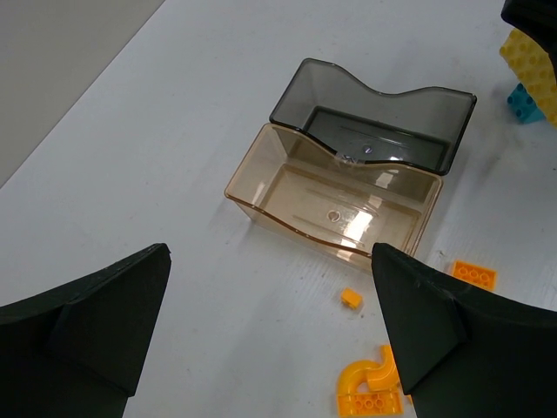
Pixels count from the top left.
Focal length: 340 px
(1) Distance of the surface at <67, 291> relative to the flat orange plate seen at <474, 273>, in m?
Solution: 0.288 m
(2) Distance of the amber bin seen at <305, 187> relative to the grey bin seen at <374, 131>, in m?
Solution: 0.094 m
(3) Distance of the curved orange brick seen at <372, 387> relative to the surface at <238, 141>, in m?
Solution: 0.278 m
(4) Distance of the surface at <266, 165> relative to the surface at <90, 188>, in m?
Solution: 0.234 m
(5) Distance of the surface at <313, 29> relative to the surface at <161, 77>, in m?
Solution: 0.212 m
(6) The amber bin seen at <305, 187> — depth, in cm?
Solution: 34.7 cm
